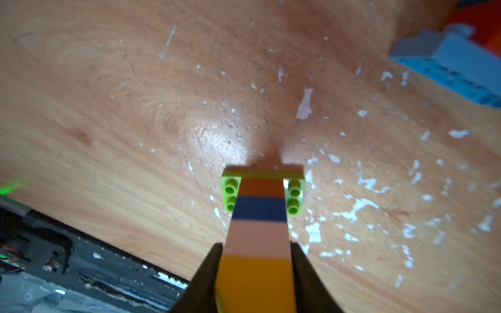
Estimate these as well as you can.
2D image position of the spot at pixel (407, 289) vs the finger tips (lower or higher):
Lower.
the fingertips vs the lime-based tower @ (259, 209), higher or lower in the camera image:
Lower.
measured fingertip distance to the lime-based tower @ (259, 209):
2 cm.
